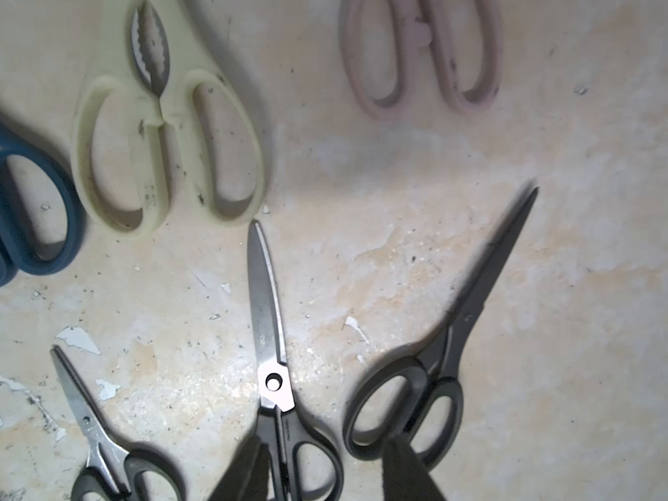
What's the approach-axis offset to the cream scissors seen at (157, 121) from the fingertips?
The axial distance from the jaws to the cream scissors seen at (157, 121) is 9.6 centimeters.
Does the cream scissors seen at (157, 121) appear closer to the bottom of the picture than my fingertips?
No.
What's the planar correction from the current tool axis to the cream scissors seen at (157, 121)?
In the gripper's own frame, pointing the fingers straight at the cream scissors seen at (157, 121) calls for a shift of 7.1 centimeters left and 7.6 centimeters up.
